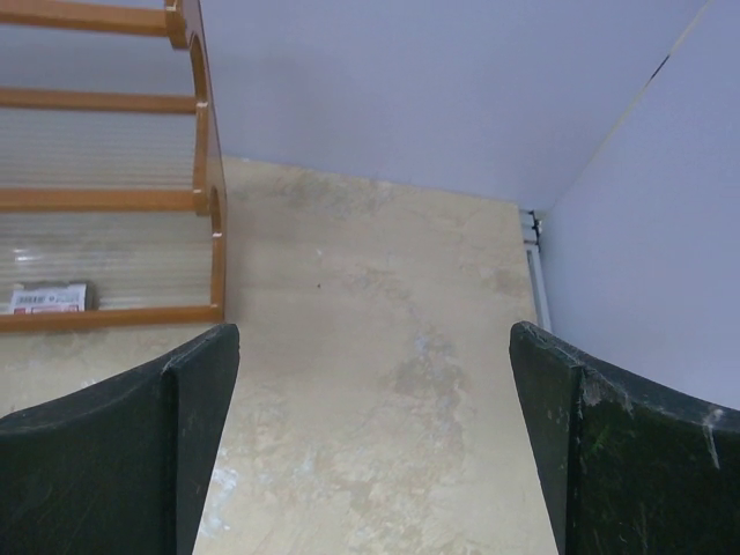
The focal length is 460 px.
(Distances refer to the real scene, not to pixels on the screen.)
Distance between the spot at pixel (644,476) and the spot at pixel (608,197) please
around 557 millimeters
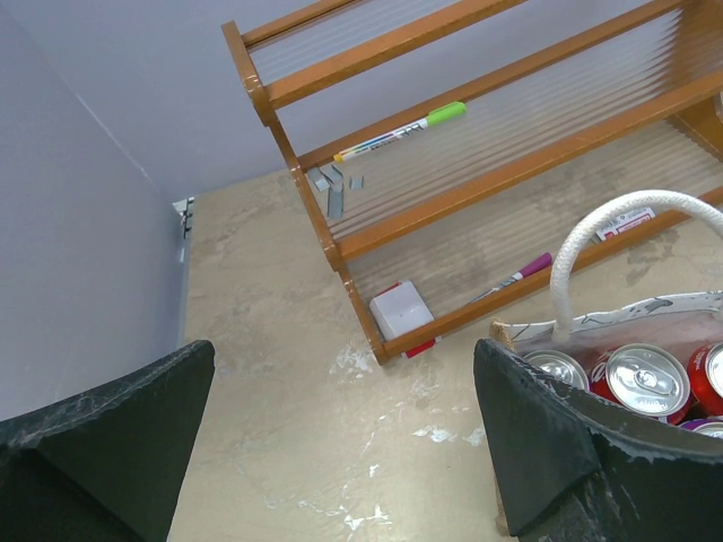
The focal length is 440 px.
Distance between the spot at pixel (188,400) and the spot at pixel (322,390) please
around 374 millimeters
